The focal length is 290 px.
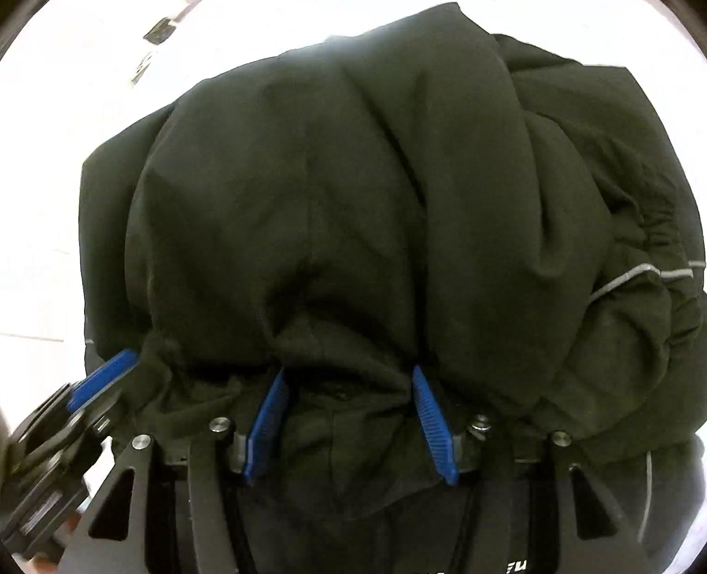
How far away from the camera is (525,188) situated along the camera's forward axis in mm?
70

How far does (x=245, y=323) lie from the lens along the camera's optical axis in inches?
4.02

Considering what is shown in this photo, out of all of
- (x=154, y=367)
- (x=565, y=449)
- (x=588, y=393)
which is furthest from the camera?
(x=154, y=367)

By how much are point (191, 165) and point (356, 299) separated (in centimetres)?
8.0

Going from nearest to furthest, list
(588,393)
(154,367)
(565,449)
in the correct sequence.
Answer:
(565,449)
(588,393)
(154,367)

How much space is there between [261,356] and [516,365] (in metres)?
0.095

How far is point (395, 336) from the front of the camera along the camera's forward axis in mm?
99

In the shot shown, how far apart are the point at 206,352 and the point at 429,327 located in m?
0.090

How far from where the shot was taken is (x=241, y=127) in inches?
3.39

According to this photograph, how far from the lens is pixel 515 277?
0.253ft

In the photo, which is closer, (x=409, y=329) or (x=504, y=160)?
(x=504, y=160)

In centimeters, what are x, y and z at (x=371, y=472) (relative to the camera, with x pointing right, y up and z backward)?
(0.6, -6.6, -8.6)

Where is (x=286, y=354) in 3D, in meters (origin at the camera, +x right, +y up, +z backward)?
(-0.024, -0.024, -0.098)

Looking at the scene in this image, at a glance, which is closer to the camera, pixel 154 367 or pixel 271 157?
pixel 271 157

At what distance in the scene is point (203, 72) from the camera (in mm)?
235

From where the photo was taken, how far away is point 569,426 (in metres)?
0.078

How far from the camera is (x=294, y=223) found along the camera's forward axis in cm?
8.9

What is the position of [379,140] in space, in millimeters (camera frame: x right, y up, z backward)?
(9, 49, -86)

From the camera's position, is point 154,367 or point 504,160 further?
point 154,367

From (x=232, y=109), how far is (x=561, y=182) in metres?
0.120

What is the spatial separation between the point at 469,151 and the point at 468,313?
5.2cm

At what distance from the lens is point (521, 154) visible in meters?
0.068

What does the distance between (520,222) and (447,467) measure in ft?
0.236
